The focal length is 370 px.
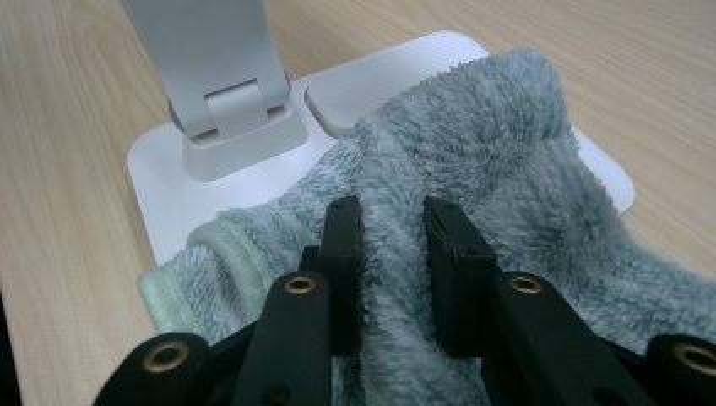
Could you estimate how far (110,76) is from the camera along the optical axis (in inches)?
7.68

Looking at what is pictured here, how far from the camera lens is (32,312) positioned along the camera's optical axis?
0.406 feet

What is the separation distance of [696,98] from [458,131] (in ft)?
0.569

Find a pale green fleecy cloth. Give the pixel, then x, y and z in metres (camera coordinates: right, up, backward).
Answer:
(488,170), at (0.045, 0.011, -0.127)

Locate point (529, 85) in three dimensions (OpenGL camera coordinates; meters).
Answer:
(0.059, 0.040, -0.125)

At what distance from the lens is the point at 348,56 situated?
0.694 ft

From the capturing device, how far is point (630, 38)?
0.758 ft

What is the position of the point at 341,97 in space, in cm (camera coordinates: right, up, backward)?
(-0.8, 5.5, -19.1)

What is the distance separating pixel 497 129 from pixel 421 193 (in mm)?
38

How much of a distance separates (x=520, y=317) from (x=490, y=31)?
220 millimetres

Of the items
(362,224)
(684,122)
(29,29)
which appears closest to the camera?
(362,224)

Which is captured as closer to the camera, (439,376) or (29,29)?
(439,376)

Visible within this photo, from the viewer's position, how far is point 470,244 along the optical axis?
3.03 inches

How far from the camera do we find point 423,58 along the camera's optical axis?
212mm

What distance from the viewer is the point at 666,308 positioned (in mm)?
100

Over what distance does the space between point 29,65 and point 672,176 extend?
33.0cm

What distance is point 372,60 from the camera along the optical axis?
21.0cm

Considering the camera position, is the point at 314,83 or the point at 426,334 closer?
the point at 426,334
